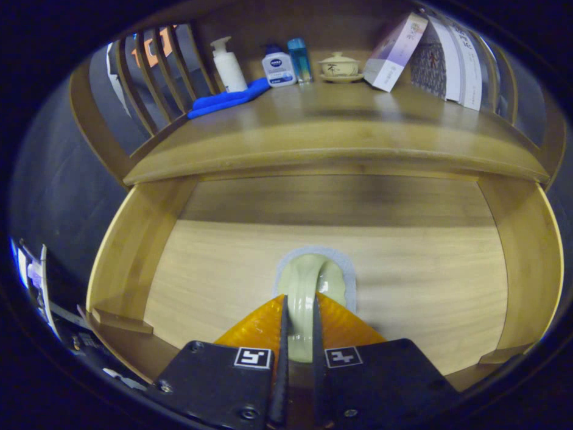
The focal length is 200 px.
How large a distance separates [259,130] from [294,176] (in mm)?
114

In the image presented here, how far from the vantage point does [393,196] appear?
216 mm

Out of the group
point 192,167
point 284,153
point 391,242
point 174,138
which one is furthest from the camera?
point 174,138

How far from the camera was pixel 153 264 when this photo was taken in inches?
9.01

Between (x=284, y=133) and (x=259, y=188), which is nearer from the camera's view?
(x=284, y=133)

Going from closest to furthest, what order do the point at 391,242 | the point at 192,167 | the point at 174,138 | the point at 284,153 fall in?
1. the point at 284,153
2. the point at 192,167
3. the point at 391,242
4. the point at 174,138

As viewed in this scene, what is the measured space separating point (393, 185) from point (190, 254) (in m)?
0.286

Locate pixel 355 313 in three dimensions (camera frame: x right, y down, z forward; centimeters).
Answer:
(6.1, 10.2, 14.8)

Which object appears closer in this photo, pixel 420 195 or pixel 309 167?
pixel 420 195

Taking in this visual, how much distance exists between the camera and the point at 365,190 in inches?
9.11

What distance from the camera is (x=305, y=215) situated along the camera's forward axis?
228 millimetres

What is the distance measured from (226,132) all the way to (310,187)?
131 millimetres

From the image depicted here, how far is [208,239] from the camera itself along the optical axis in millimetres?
239

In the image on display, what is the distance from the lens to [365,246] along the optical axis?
0.614 feet

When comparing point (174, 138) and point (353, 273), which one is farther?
point (174, 138)

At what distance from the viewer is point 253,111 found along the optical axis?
0.727 feet

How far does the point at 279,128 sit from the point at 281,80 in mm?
276

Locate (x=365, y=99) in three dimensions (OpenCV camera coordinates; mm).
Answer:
(95, -166, 188)

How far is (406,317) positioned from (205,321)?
20.7 centimetres

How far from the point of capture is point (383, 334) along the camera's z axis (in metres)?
0.128

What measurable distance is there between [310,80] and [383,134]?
1.031ft

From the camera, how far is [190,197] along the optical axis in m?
0.302

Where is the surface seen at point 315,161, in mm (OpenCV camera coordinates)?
(19, -42, 130)
